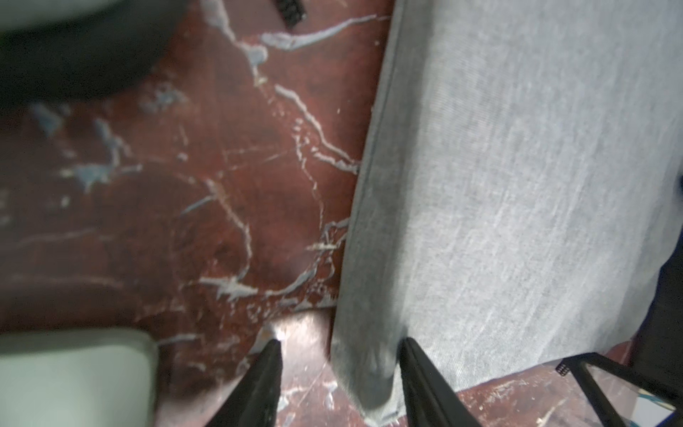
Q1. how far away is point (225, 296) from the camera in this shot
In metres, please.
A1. Around 0.086 m.

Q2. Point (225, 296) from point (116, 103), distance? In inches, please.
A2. Around 2.5 in, point to point.

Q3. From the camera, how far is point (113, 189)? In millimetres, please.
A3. Around 68 mm.

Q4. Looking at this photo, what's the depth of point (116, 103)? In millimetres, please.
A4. I'd say 65 mm.

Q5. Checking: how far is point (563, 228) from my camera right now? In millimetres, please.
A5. Point (563, 228) sits about 109 mm away.

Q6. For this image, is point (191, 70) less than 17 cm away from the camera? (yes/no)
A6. Yes

